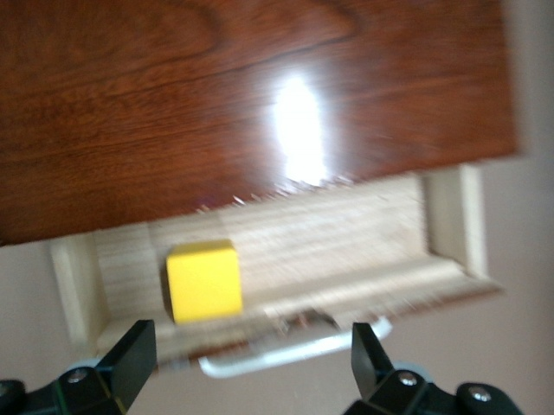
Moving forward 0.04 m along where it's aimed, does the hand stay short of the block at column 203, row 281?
yes
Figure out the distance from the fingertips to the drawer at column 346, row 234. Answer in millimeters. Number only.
166
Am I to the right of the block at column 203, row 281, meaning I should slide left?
yes
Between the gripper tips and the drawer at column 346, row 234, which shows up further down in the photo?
the gripper tips
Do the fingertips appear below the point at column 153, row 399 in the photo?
no
